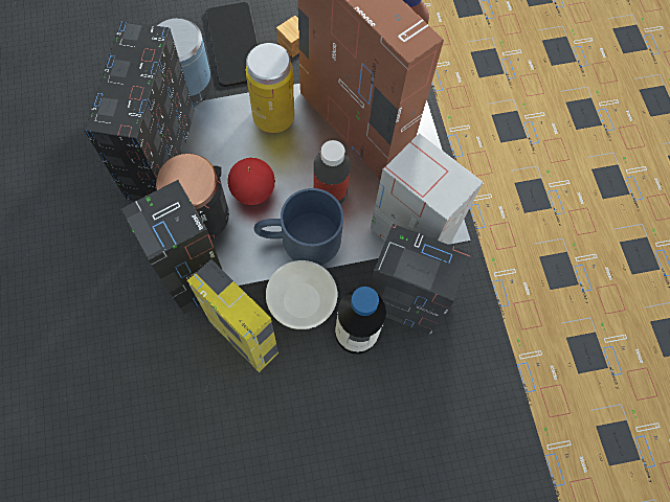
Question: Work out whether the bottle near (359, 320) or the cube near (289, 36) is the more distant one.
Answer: The cube

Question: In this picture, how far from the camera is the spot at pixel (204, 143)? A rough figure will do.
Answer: 38 inches

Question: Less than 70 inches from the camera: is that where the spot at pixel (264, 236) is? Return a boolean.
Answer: True

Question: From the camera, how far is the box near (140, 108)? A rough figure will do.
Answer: 31 inches

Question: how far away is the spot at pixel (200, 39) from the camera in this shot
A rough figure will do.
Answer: 36 inches

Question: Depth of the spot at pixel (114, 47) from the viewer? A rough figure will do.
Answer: 32 inches

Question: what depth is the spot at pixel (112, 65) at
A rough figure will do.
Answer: 31 inches

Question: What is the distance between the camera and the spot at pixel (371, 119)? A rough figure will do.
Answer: 34 inches

